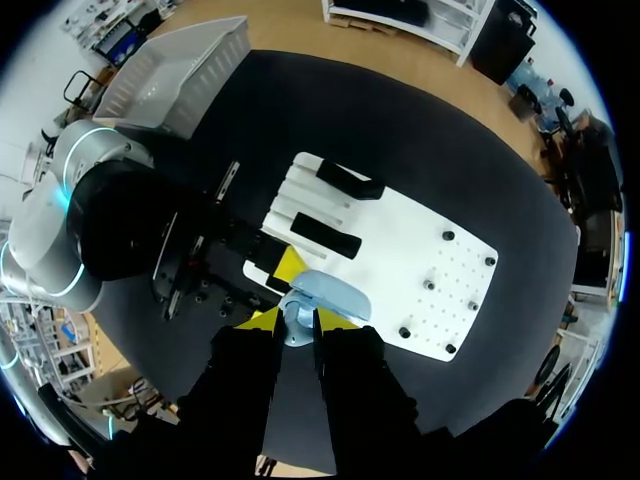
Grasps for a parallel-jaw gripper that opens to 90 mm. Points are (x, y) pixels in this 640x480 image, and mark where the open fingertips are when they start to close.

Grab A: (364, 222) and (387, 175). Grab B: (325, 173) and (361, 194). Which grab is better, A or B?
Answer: A

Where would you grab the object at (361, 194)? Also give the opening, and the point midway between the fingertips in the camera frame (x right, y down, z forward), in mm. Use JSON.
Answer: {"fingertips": [[339, 202], [356, 168]], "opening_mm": 42, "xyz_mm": [44, -51, 217]}

